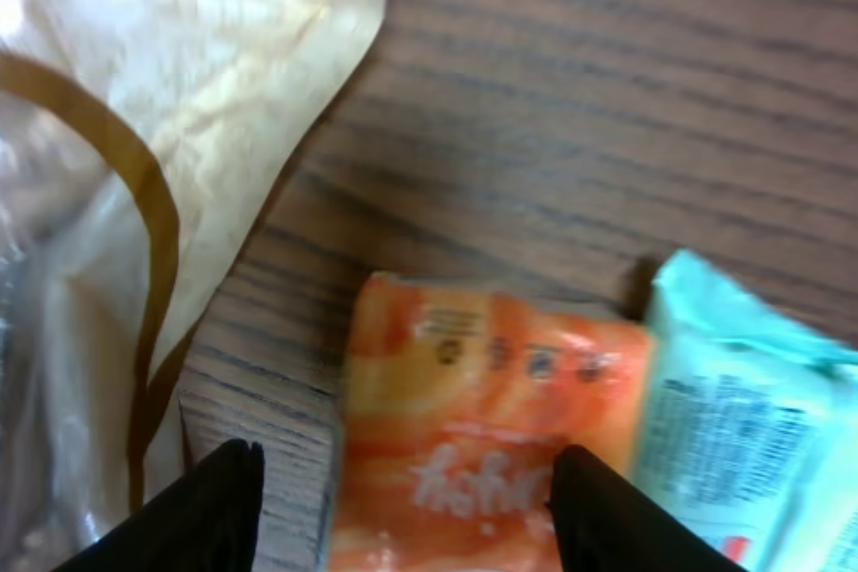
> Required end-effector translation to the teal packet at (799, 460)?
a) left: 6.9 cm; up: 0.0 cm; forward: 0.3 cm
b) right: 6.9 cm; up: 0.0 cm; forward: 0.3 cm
b
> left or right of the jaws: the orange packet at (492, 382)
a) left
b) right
b
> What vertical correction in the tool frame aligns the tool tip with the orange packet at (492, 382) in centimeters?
Up: 1.5 cm
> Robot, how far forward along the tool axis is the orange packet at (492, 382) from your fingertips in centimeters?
0.6 cm
